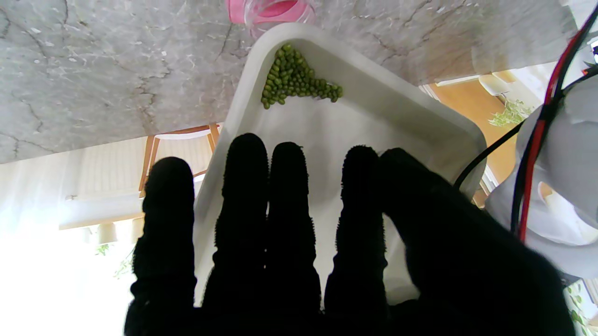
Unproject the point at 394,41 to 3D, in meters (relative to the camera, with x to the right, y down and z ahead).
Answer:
(0.181, -0.229, 0.453)

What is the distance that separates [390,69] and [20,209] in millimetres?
798

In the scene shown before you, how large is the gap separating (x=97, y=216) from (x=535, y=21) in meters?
0.95

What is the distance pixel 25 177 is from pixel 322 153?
0.65 metres

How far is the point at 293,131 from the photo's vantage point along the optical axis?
0.705 feet

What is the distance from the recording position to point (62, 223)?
1.580 feet

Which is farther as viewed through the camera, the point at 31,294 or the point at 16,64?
the point at 31,294

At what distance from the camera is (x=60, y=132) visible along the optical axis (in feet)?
1.54

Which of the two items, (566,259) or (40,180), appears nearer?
(566,259)

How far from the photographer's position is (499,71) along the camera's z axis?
72.4cm

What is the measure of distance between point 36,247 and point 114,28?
43.8 centimetres

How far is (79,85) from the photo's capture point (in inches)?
14.33

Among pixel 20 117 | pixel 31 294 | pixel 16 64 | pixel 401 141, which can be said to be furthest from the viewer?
pixel 31 294

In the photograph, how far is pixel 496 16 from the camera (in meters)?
0.45

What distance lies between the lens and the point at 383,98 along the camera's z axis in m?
0.20

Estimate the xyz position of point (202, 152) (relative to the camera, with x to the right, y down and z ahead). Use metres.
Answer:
(-0.207, -0.040, 0.582)

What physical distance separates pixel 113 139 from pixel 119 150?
2.7 cm

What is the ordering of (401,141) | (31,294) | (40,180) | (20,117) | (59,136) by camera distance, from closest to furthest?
(401,141) → (20,117) → (31,294) → (59,136) → (40,180)

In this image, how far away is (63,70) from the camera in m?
0.33

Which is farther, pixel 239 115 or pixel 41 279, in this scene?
pixel 41 279

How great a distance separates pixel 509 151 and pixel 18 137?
3.300ft

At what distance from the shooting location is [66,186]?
0.51 m

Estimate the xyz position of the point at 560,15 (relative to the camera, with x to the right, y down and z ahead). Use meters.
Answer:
(0.540, -0.312, 0.499)
